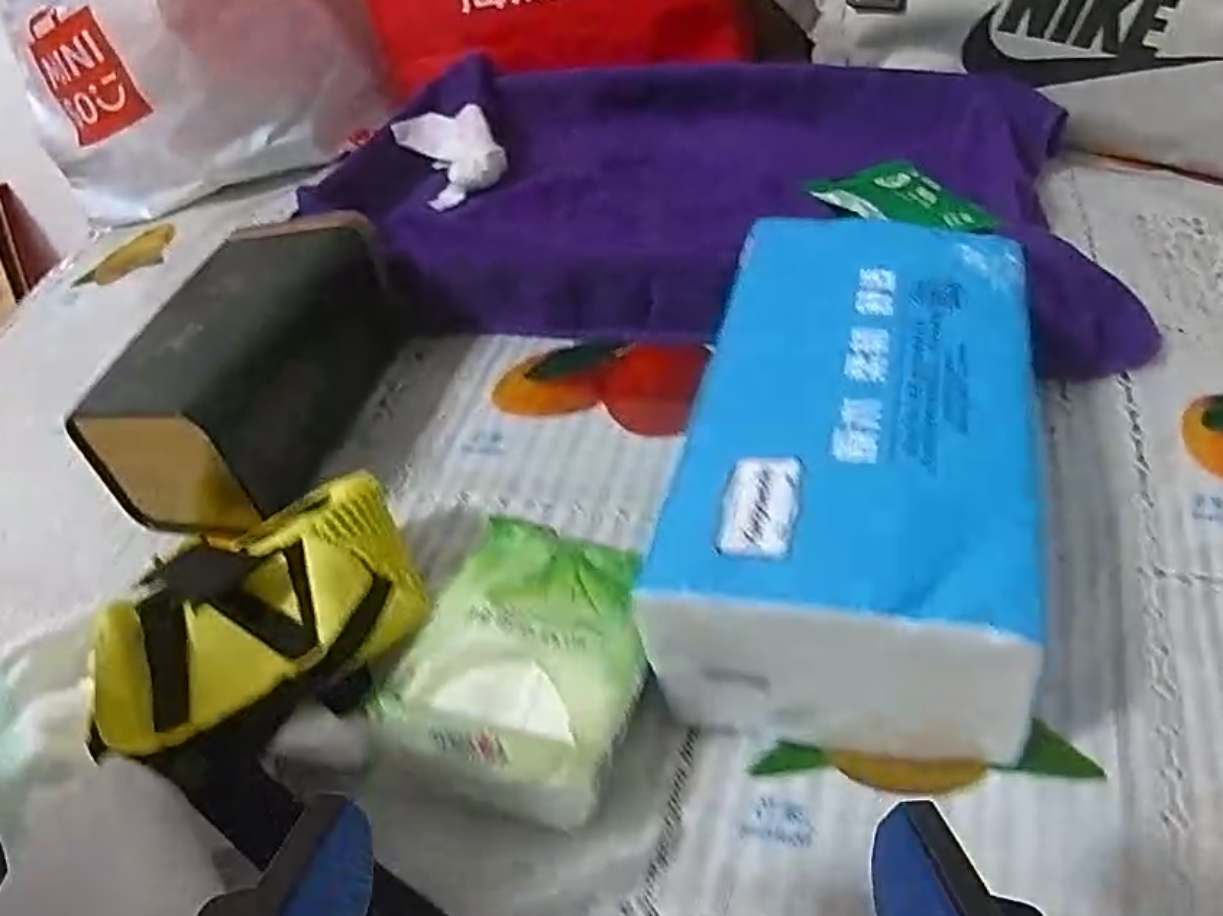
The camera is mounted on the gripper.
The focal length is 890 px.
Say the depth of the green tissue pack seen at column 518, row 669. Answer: About 20.4 cm
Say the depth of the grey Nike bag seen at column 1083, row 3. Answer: About 33.1 cm
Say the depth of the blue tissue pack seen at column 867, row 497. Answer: About 18.7 cm
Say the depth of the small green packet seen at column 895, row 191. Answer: About 34.9 cm
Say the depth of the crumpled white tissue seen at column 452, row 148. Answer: About 45.1 cm
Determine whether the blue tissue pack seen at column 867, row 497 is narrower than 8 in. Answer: Yes
